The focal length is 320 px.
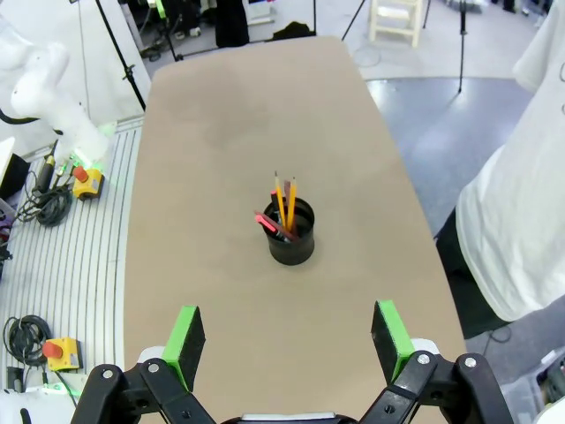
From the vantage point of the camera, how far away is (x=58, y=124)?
0.738 meters

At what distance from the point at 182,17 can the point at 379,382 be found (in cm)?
324.7

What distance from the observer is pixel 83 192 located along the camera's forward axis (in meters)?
0.818

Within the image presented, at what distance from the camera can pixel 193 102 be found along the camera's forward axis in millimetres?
801

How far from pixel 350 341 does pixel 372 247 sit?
0.569 feet

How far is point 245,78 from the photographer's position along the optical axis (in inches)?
32.66

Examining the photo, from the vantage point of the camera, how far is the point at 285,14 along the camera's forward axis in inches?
109.93

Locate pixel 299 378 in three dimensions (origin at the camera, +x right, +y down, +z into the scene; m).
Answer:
(0.027, 0.252, 0.469)

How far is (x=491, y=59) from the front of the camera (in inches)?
89.64

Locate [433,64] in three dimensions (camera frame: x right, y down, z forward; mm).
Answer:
(1250, -1292, 2245)

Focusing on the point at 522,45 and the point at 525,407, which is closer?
the point at 525,407

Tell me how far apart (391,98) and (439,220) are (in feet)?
3.250

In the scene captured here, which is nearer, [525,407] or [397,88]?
[525,407]

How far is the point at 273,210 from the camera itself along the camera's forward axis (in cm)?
50.9

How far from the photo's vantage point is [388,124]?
195.9 centimetres

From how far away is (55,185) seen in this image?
2.735ft

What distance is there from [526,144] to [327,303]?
17.36 inches

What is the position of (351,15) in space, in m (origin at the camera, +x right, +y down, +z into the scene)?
(0.689, -2.042, 2.691)

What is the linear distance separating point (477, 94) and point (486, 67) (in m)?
0.493

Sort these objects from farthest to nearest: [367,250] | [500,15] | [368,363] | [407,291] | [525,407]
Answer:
[500,15], [525,407], [367,250], [407,291], [368,363]

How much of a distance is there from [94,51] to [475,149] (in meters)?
2.498

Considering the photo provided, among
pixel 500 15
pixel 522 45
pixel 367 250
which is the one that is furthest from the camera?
pixel 500 15

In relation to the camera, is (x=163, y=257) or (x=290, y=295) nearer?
(x=290, y=295)
